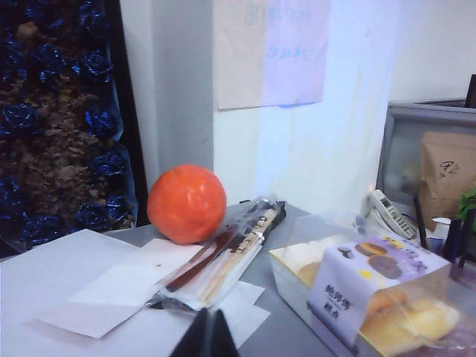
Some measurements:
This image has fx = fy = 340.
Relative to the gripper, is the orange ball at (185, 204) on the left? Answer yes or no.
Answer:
yes
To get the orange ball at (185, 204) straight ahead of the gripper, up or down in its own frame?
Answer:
down
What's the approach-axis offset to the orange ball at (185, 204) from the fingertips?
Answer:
0.192 metres
